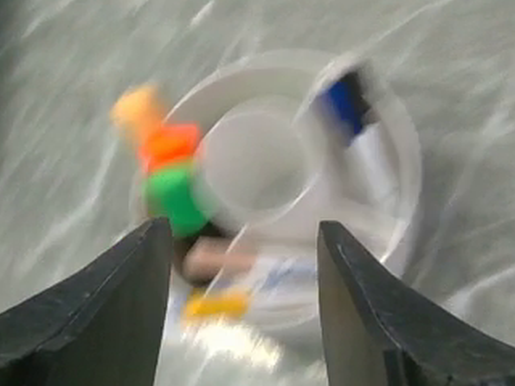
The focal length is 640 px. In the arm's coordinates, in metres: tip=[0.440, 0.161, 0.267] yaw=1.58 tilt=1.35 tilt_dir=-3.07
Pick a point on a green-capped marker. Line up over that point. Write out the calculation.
Green-capped marker: at (171, 184)
Spot straight below the gripper: (374, 375)
Offset right in the picture ~ -0.084 m
Offset up in the picture ~ 0.083 m
Picture right, in the arm's axes = (cos(yaw), sin(yaw)) = (cos(1.58), sin(1.58)) = (-0.009, 1.000)
Picture up, in the arm's axes = (-sin(yaw), cos(yaw)) = (-1.000, -0.009)
Move = offset right * picture right + offset up * picture up = -0.084 * (-0.009, 1.000) + 0.083 * (-1.000, -0.009) = (-0.082, -0.085) m
Target = tip + move = (0.440, 0.161) + (-0.082, -0.085) = (0.358, 0.076) m
Length of the move = sqrt((-0.082)**2 + (-0.085)**2) = 0.118 m
Already lined up (within 0.02 m)? 0.118 >= 0.02, so no
